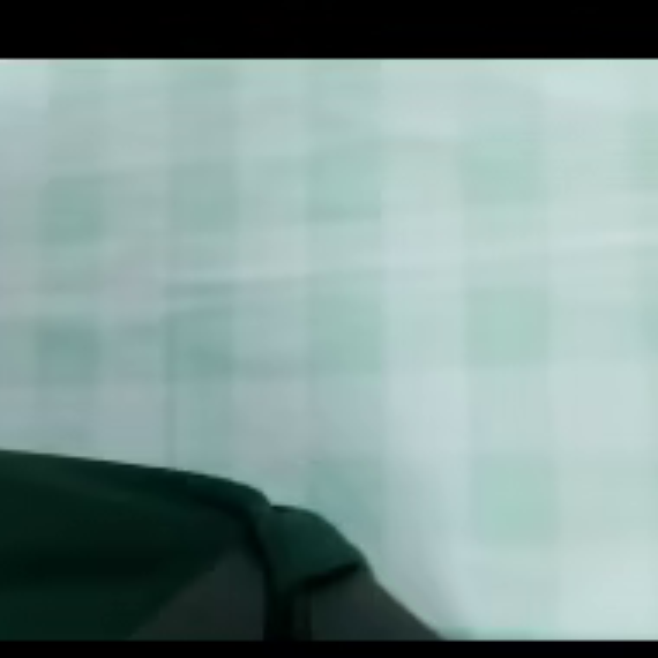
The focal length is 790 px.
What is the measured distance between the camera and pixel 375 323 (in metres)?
0.415

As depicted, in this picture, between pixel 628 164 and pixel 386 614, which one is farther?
pixel 628 164

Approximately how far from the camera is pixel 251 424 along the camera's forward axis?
41.7 cm

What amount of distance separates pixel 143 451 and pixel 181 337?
0.066 m

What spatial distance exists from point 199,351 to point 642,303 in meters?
0.224

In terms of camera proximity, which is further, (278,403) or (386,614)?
(278,403)

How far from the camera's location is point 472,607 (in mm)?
375

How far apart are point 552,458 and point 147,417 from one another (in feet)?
0.694

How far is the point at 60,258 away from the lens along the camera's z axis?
17.96 inches

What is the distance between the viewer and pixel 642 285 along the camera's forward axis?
1.289 ft

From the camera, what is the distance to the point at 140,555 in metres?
0.390

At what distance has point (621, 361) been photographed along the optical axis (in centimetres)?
38.9

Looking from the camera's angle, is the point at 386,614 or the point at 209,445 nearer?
the point at 386,614

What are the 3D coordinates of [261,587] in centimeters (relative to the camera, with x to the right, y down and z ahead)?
(-1.3, 5.1, 15.4)

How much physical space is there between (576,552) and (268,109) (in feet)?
0.922

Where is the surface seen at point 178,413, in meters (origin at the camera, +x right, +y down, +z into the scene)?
(-0.082, 0.046, 0.425)

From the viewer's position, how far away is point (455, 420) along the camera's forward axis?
39.7 centimetres

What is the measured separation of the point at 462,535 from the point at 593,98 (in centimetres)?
22.6

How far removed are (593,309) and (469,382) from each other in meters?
0.068

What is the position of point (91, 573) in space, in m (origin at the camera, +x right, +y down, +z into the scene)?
(-0.120, 0.123, 0.387)

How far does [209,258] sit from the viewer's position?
43.8 centimetres
